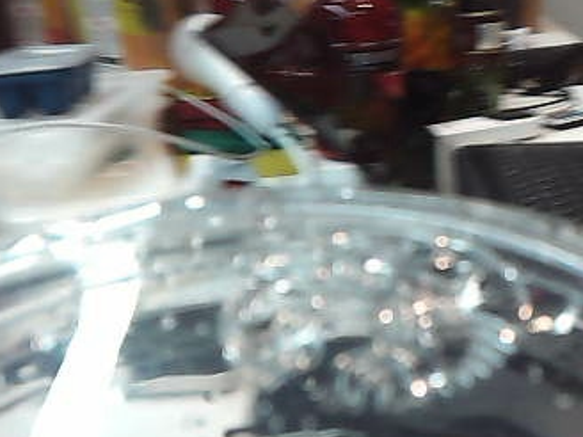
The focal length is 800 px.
For the log: distance between the surface at <208, 34> and the surface at <4, 164>? Reply in plain English.
Measured point to point, the surface at <208, 34> and the surface at <4, 164> are 242 mm apart.
Could you estimate how far the surface at <381, 130> is from the camera? Reply in plain English.
Seen from the camera, the surface at <381, 130> lies at a depth of 735 mm.
If I'm looking through this camera, how far away is the surface at <409, 157>? Reply in plain English.
The camera depth at the surface at <409, 157> is 742 mm.
Compute the depth of the surface at <208, 34> in camera coordinates. Reply in plain English.
In camera coordinates, the surface at <208, 34> has a depth of 721 mm.
